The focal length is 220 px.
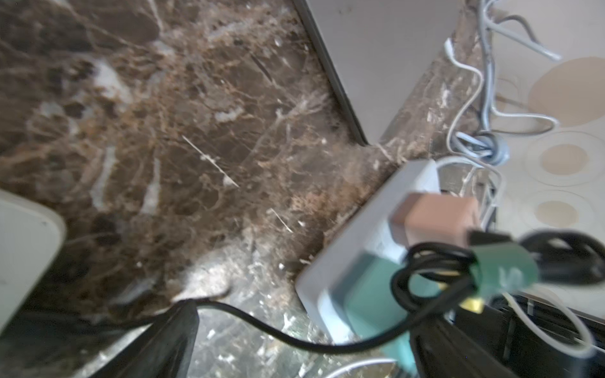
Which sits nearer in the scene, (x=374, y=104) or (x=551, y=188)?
(x=374, y=104)

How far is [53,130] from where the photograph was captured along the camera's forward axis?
7.4 centimetres

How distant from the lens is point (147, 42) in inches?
3.44

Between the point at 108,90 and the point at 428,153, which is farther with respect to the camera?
the point at 428,153

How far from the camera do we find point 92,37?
0.078m

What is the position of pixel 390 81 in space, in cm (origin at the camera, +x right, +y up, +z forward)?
(7.1, 8.1, 17.4)

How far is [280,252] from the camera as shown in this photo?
0.460 feet

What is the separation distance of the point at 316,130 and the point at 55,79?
0.122 metres

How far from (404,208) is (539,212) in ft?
1.757

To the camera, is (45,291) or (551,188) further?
(551,188)

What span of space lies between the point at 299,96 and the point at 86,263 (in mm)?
129

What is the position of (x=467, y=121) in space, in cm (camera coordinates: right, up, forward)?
(25.0, 9.5, 33.0)

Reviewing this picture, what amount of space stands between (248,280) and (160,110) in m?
0.095

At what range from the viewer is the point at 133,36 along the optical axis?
0.085m

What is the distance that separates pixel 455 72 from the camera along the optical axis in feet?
0.931

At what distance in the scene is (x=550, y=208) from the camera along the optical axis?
460mm

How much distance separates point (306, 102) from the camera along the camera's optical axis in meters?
0.141

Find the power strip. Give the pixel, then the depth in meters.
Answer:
(354, 226), 0.167 meters
